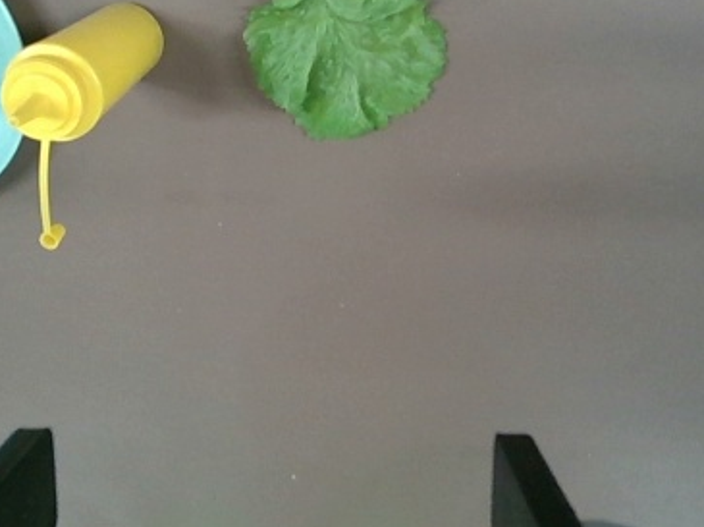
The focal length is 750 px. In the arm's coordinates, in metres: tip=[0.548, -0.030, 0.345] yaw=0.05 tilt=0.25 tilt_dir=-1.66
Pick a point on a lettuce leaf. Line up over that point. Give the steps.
Lettuce leaf: at (346, 45)
Going straight down, the gripper lands at: (325, 87)
Offset right in the image ≈ 0.012 m
Offset up in the image ≈ 0.026 m
Image right, in the arm's axes = (cos(yaw), sin(yaw)) = (cos(0.05), sin(0.05)) = (0.999, 0.050)
Image up, in the arm's axes = (-sin(yaw), cos(yaw)) = (-0.050, 0.999)
Move = offset right × image right + offset up × image up = 0.012 × (0.999, 0.050) + 0.026 × (-0.050, 0.999) = (0.011, 0.027) m
Goal = tip + move = (0.548, -0.030) + (0.011, 0.027) = (0.559, -0.003) m
Length of the move = √(0.011² + 0.027²) = 0.029 m
Lined up already (within 0.02 m)? 0.029 ≥ 0.02, so no
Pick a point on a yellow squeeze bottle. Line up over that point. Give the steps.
Yellow squeeze bottle: at (62, 83)
Going straight down, the gripper lands at: (325, 87)
Offset right in the image ≈ -0.114 m
Offset up in the image ≈ 0.036 m
Image right, in the arm's axes = (cos(yaw), sin(yaw)) = (cos(0.05), sin(0.05)) = (0.999, 0.050)
Image up, in the arm's axes = (-sin(yaw), cos(yaw)) = (-0.050, 0.999)
Move = offset right × image right + offset up × image up = -0.114 × (0.999, 0.050) + 0.036 × (-0.050, 0.999) = (-0.116, 0.030) m
Goal = tip + move = (0.548, -0.030) + (-0.116, 0.030) = (0.432, 0.000) m
Length of the move = √((-0.116)² + 0.030²) = 0.120 m
Lined up already (within 0.02 m)? 0.120 ≥ 0.02, so no
